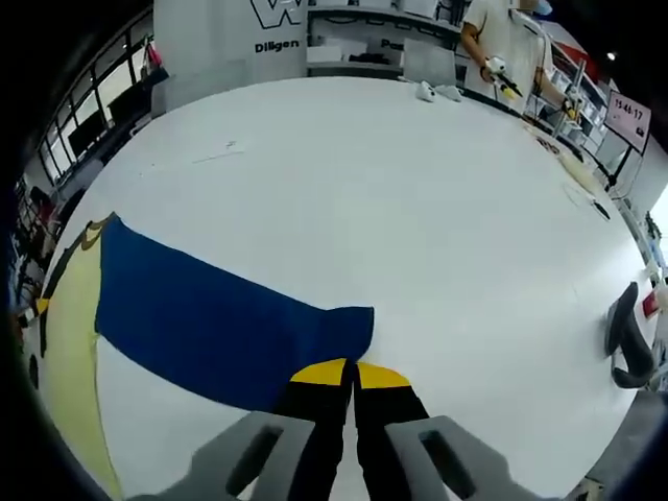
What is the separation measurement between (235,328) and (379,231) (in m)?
0.149

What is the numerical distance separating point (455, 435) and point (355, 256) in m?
0.155

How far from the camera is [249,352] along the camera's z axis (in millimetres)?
133

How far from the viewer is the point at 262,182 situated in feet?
0.779

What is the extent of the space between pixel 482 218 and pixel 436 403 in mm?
206

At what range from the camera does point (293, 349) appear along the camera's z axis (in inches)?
5.28

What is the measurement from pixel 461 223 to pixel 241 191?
0.252 m

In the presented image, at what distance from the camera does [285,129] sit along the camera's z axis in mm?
317

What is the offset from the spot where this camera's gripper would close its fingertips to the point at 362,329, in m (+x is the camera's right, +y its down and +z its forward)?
(-0.001, -0.012, 0.010)

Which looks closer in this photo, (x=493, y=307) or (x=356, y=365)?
(x=356, y=365)

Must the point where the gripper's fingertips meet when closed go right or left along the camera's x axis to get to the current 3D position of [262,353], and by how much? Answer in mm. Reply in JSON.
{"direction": "left", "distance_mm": 69}

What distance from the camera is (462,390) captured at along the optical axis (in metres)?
0.127

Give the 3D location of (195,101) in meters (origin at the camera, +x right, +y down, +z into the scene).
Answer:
(-0.633, -0.670, 0.567)

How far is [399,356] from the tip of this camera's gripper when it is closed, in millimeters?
33

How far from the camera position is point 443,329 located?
0.154 meters

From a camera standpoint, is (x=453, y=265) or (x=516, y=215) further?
(x=516, y=215)

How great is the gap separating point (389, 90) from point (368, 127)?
36.3 centimetres

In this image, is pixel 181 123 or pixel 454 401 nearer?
pixel 454 401

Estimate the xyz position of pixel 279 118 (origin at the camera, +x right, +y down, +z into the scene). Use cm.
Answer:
(-13.3, -28.2, 35.1)

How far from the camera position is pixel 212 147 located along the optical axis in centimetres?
29.6

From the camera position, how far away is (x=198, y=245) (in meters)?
0.186

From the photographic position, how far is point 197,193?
9.02 inches

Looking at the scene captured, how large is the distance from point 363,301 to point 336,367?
73mm

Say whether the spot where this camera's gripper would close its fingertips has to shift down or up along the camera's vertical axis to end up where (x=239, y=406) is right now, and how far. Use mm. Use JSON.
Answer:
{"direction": "down", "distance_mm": 46}

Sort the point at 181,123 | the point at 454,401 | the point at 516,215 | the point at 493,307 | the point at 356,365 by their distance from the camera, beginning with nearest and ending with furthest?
1. the point at 356,365
2. the point at 454,401
3. the point at 493,307
4. the point at 516,215
5. the point at 181,123

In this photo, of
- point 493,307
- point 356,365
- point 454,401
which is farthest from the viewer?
point 493,307

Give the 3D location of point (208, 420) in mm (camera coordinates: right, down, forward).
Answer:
(-103, 117, 106)
